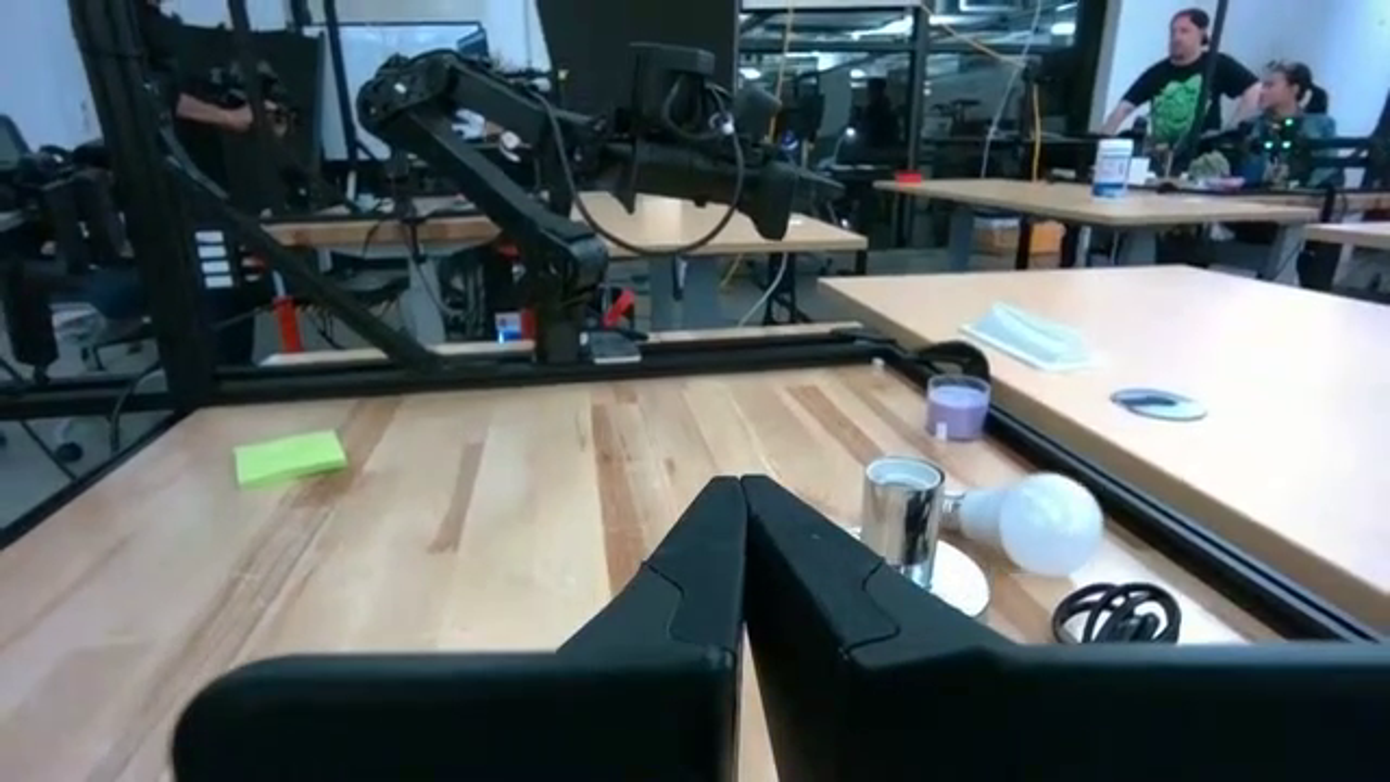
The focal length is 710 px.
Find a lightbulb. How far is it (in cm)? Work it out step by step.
Location: (1034, 520)
Edge pixels: (1008, 555), (1054, 474)
Size in the image = sqrt((1054 - 1008)^2 + (555 - 474)^2) = 93 px
True size: about 5.7 cm
Distance = focal length * true size / size in the image = 710 * 5.7 / 93 = 43.5 cm
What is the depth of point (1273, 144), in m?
2.722
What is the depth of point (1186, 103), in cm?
297.5
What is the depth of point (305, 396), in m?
0.705
